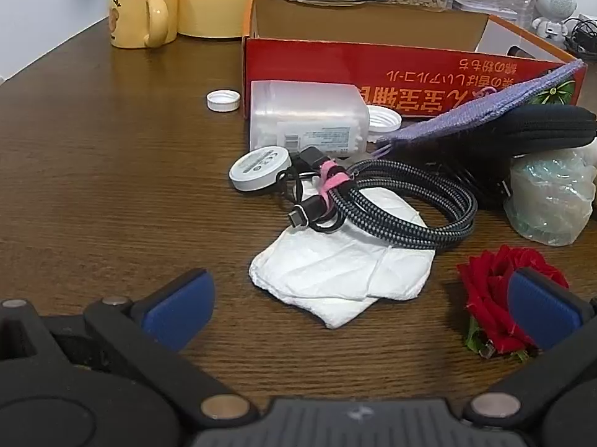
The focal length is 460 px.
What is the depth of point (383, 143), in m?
0.355
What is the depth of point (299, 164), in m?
0.296
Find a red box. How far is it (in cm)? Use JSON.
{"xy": [418, 62], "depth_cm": 38.1}
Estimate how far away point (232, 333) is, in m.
0.191
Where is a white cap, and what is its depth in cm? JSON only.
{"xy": [222, 101], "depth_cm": 39.1}
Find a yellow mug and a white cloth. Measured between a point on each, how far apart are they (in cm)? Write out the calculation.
Yellow mug: pixel (143, 17), depth ≈ 51.1 cm
White cloth: pixel (335, 274), depth ≈ 21.6 cm
Offset across the image ≈ 34.7 cm
Depth offset = 51.1 − 21.6 = 29.5 cm
Total distance = √(offset across the image² + depth offset²) = √(34.7² + 29.5²) = 45.5 cm
